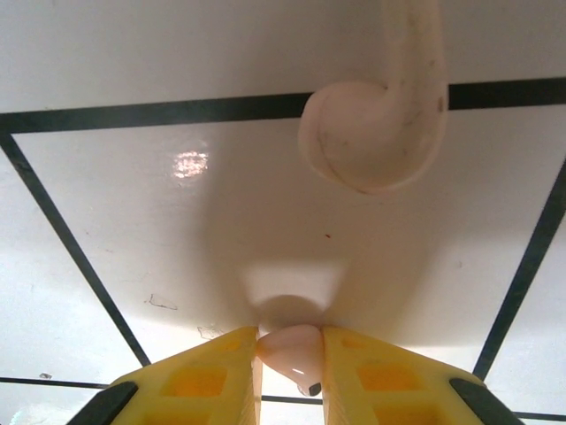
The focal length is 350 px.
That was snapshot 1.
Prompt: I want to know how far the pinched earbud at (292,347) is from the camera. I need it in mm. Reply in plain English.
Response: The pinched earbud at (292,347) is at a depth of 82mm.

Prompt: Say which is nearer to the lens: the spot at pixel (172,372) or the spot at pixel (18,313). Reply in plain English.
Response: Of the spot at pixel (172,372) and the spot at pixel (18,313), the shallower in depth is the spot at pixel (172,372).

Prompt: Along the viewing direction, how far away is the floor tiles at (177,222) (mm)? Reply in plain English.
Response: The floor tiles at (177,222) appears at a camera distance of 73mm.

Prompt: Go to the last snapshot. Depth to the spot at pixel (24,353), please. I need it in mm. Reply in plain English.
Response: The depth of the spot at pixel (24,353) is 118mm.

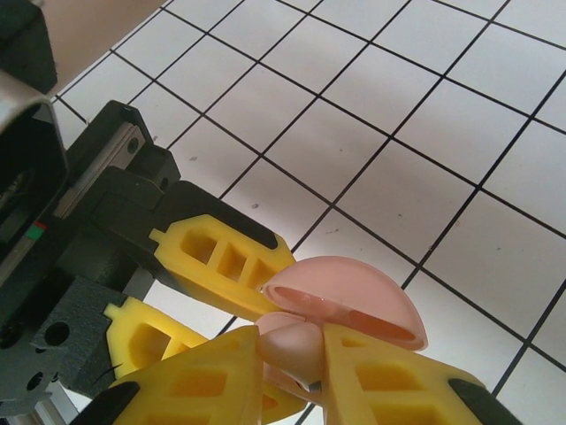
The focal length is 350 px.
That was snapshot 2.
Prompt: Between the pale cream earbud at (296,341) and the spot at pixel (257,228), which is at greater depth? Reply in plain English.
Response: Measured from the camera, the farther of the pale cream earbud at (296,341) and the spot at pixel (257,228) is the spot at pixel (257,228).

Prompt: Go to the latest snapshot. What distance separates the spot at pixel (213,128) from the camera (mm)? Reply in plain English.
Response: Measured from the camera, the spot at pixel (213,128) is 414mm away.

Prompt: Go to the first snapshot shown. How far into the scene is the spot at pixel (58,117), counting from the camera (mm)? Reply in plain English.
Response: The distance from the camera to the spot at pixel (58,117) is 61mm.

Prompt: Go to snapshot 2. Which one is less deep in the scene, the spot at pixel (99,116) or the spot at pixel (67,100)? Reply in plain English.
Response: Looking at the spot at pixel (99,116) and the spot at pixel (67,100), the camera sits closer to the spot at pixel (99,116).

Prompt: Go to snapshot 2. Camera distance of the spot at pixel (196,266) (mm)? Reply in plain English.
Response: The spot at pixel (196,266) appears at a camera distance of 106mm.

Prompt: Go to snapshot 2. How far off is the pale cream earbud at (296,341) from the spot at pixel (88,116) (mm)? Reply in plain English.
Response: The distance separating the spot at pixel (88,116) and the pale cream earbud at (296,341) is roughly 484mm.

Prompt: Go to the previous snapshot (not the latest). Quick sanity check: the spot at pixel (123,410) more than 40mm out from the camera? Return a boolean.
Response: True

